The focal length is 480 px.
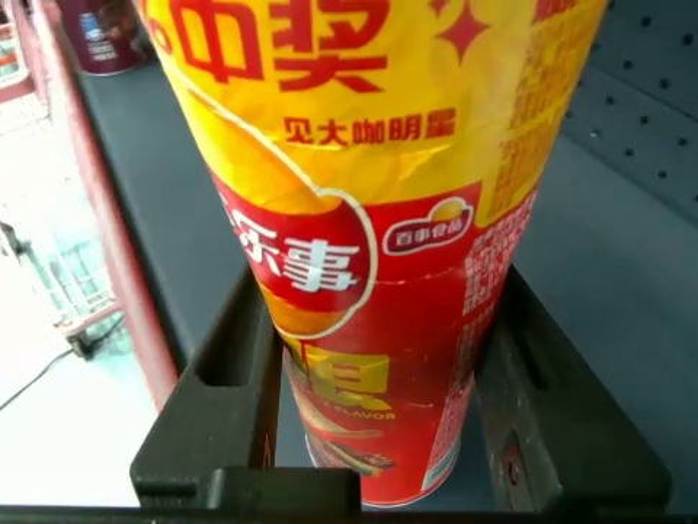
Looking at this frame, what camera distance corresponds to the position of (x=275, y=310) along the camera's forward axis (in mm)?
89

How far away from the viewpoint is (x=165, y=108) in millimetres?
367

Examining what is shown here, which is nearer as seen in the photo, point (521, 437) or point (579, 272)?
point (521, 437)

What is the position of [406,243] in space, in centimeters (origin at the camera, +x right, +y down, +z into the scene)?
(0.8, -0.2, 6.8)

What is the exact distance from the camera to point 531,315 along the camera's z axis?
0.325 ft

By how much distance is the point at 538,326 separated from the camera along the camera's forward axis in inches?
3.79

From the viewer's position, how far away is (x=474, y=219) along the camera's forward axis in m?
0.068

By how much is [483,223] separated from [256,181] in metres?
0.032

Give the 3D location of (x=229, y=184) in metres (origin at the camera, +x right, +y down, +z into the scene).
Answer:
(-0.017, -0.011, 0.067)

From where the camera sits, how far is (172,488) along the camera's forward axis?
0.225ft

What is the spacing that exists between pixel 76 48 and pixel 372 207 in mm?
440

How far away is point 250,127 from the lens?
0.057 m

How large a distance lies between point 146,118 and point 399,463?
1.084ft

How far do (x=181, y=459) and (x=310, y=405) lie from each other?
42 mm

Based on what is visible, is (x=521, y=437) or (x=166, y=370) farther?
(x=166, y=370)

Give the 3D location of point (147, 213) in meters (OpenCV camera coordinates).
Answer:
(-0.125, -0.030, 0.295)

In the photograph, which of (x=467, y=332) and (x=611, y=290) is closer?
(x=467, y=332)

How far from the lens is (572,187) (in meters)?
0.304

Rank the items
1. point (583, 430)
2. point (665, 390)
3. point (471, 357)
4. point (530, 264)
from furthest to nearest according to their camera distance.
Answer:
point (530, 264) > point (665, 390) > point (471, 357) > point (583, 430)

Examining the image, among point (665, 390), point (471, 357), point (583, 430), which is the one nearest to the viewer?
point (583, 430)

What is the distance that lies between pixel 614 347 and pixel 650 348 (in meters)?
0.017

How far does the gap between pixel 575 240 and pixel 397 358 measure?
224 millimetres

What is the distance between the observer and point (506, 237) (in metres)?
0.077
